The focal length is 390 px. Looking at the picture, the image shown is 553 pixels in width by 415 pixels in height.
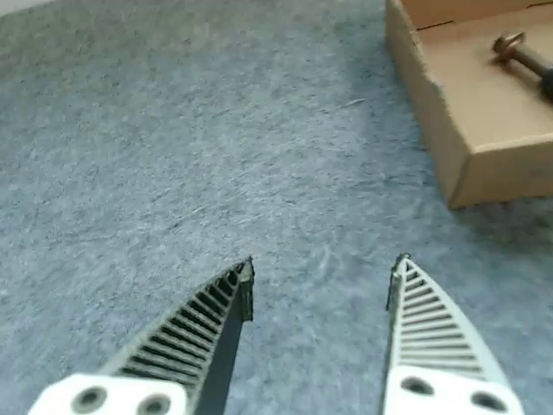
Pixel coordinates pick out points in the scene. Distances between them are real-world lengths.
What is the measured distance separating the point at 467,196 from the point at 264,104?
5.69 inches

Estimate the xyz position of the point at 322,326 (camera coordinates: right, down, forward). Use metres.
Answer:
(0.022, 0.057, 0.187)

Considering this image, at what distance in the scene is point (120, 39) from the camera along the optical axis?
0.345m

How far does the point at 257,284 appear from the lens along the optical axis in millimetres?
204

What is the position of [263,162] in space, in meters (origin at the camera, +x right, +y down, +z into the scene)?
(-0.008, -0.028, 0.245)

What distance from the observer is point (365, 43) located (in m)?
0.281

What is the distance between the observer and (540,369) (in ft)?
0.529

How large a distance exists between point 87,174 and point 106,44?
5.61 inches

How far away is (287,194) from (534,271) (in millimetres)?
129

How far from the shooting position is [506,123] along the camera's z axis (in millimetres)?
220

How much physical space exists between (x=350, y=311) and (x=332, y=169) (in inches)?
3.35

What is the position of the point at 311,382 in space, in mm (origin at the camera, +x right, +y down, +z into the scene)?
(16, 79, 176)

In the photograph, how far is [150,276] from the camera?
8.67 inches

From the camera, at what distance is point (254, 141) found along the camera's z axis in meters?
0.255

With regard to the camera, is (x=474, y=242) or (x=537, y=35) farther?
(x=537, y=35)

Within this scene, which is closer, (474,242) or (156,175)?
(474,242)

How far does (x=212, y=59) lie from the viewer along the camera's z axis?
30.6cm

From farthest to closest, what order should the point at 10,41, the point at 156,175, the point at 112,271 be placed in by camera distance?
1. the point at 10,41
2. the point at 156,175
3. the point at 112,271

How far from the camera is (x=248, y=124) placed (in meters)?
0.264

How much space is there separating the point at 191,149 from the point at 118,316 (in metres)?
0.114

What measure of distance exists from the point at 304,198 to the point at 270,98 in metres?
0.088

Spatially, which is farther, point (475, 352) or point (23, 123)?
point (23, 123)

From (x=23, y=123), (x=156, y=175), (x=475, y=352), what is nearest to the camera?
(x=475, y=352)
